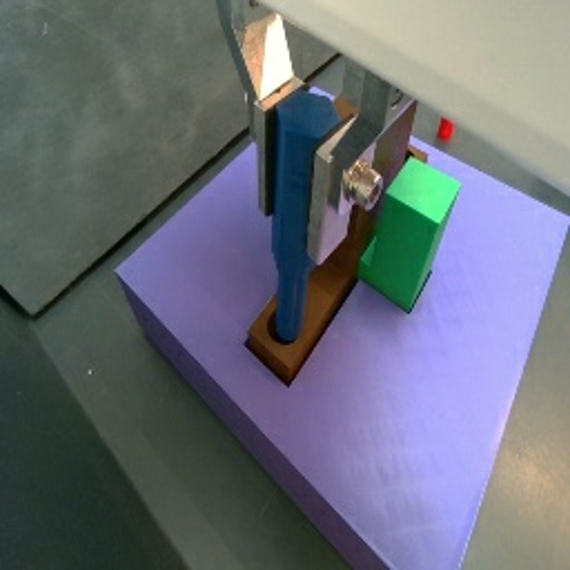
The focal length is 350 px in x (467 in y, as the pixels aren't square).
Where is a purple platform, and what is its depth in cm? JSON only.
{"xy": [388, 437], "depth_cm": 17.7}
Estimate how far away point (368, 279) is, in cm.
22.1
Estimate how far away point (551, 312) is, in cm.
27.3
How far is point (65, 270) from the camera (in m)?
0.292
